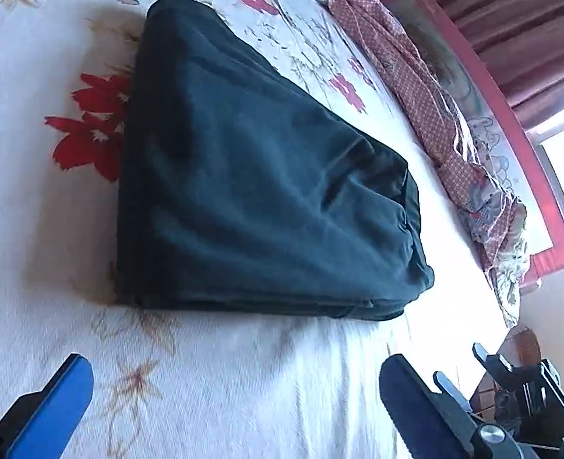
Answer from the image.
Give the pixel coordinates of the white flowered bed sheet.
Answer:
(210,452)
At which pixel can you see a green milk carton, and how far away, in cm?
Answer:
no green milk carton in this image
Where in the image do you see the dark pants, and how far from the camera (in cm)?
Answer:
(264,195), 20.8 cm
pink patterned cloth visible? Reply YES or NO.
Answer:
YES
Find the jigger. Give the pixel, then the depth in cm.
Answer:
not in view
